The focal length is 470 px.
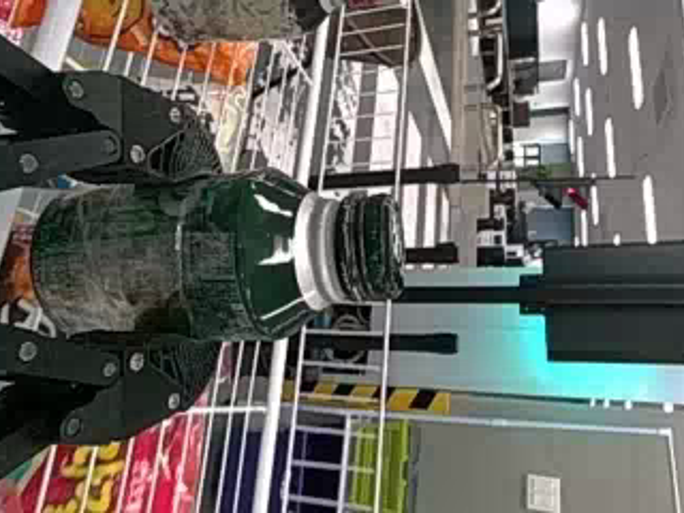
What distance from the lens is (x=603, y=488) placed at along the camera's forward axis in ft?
5.32

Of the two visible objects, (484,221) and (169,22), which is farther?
(484,221)

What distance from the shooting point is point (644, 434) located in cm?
162.3

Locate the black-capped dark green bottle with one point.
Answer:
[242,257]

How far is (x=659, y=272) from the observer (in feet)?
3.77

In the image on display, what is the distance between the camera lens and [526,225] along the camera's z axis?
875.5 centimetres

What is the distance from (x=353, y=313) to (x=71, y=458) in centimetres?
193.1

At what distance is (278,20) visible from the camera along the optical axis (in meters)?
0.26

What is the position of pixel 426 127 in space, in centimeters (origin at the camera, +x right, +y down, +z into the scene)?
(97.7, -148.4, 525.7)

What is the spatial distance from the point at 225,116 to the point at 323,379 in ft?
5.87

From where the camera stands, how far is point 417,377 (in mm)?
2023

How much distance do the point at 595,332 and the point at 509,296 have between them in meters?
0.25

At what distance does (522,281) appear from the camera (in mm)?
1229

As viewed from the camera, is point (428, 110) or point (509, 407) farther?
point (428, 110)

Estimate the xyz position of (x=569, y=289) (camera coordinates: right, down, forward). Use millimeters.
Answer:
(601, 88, 1175)

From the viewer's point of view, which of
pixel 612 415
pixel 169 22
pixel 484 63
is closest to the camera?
pixel 169 22

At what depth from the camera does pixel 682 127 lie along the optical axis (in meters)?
4.57

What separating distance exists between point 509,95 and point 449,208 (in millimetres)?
3564
